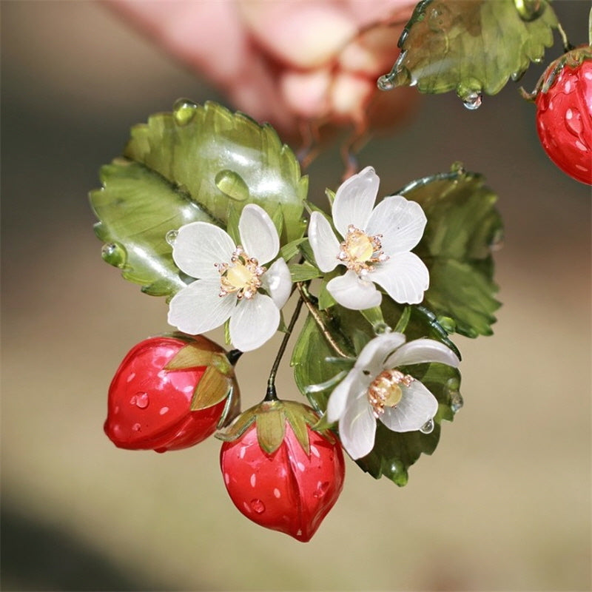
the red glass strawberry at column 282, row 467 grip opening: 21 millimetres
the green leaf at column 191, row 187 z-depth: 207 millimetres
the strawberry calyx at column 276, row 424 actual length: 20 millimetres
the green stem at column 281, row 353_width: 1 millimetre
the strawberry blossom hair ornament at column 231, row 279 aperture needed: 24 millimetres
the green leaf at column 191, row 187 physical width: 32 millimetres
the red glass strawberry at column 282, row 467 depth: 192 millimetres
